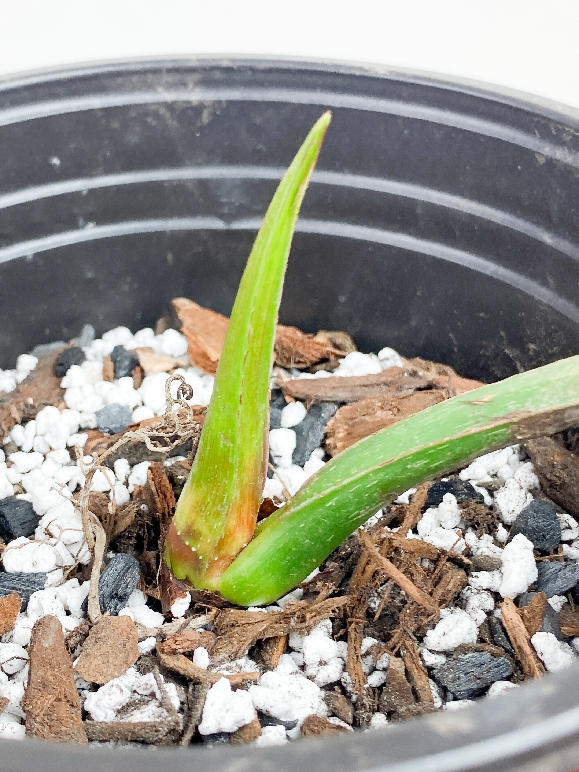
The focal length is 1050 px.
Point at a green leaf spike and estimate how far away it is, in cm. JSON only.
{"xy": [238, 398], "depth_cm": 18.9}
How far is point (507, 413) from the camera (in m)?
0.18
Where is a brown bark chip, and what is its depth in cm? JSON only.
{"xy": [51, 687], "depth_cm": 20.1}
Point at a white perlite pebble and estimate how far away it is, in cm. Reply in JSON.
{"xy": [286, 696], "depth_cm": 20.1}
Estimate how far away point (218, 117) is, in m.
0.28
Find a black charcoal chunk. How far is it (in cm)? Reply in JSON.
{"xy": [472, 673], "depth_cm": 20.7}
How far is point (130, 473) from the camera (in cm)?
25.6
